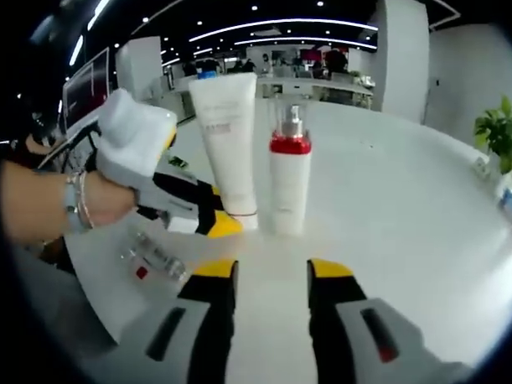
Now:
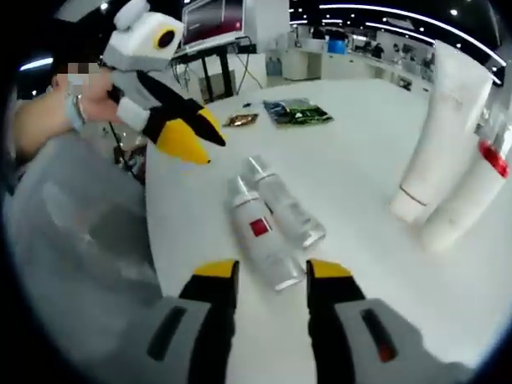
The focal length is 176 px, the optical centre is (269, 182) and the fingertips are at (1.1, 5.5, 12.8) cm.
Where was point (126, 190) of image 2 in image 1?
[65, 283]
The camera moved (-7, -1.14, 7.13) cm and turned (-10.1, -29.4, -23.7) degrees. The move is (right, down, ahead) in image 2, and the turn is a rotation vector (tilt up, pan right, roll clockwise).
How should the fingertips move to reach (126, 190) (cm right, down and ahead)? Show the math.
In image 1: (65, 283)
Lens distortion: too large to triangulate
Depth by eye ≈ 19.9 cm
Right of the camera ≈ -21.3 cm
Down from the camera ≈ 1.2 cm
Offset = (right, down, depth) − fingertips = (-21.3, 1.2, 19.9) − (1.1, 5.5, 12.8) = (-22.4, -4.3, 7.1) cm
Is that point where the fingertips would close? no
